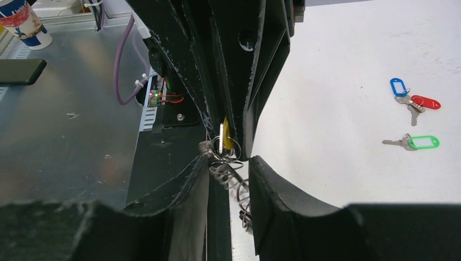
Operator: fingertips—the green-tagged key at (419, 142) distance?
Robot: 39.5 cm
